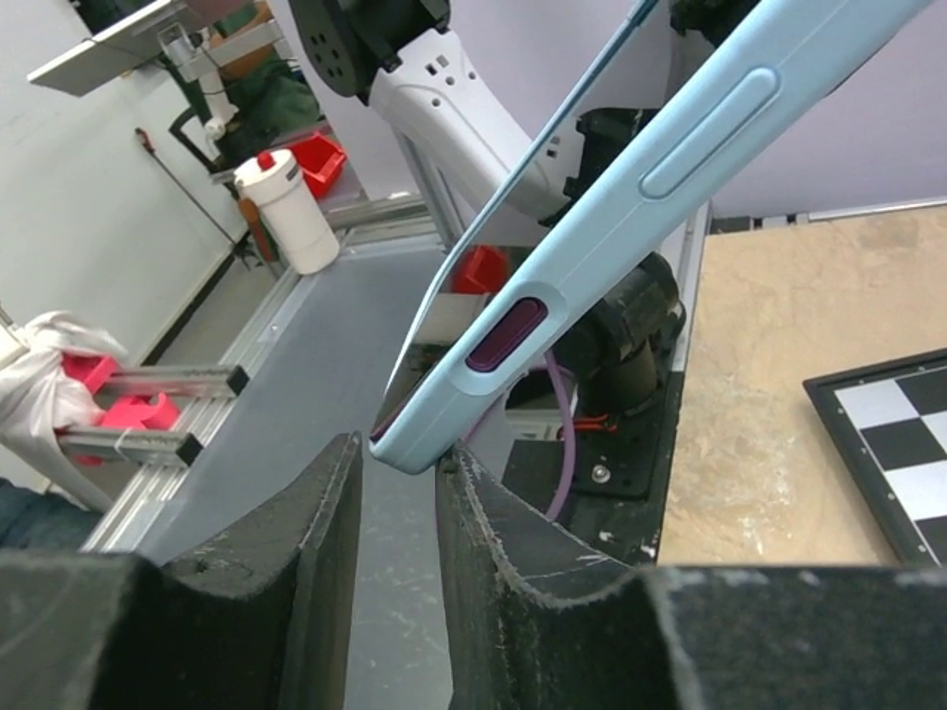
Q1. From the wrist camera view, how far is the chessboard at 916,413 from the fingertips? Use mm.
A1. 424mm.

